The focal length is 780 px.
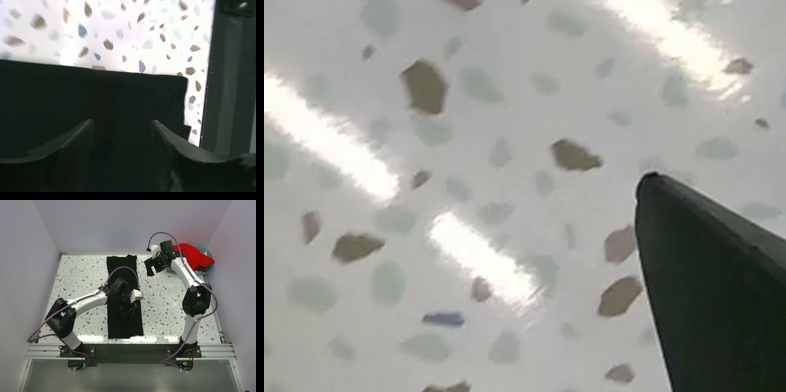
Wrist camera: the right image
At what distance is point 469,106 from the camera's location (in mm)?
292

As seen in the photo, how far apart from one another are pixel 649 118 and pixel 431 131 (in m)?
0.08

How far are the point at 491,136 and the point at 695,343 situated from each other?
17.9 cm

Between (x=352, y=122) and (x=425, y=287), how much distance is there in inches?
2.88

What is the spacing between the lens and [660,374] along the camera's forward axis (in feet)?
1.10

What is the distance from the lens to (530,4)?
280 millimetres

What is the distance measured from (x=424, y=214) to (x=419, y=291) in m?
0.03

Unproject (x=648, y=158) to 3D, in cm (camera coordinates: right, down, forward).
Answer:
(4.5, -1.5, 30.3)

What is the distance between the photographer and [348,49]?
282mm

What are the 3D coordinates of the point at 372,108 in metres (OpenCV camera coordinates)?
(-0.058, -0.033, 0.290)

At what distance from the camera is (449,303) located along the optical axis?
0.32m

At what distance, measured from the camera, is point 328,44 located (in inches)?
11.06

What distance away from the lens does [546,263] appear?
0.32 meters

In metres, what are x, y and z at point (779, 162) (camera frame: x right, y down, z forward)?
(0.094, -0.014, 0.306)

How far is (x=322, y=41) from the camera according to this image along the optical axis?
28.0 centimetres

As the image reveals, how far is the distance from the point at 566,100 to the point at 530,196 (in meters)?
0.04

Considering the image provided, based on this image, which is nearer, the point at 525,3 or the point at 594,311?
the point at 525,3

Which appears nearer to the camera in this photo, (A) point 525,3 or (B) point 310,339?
(A) point 525,3

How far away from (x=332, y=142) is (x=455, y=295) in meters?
0.08

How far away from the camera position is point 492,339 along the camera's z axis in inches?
12.82
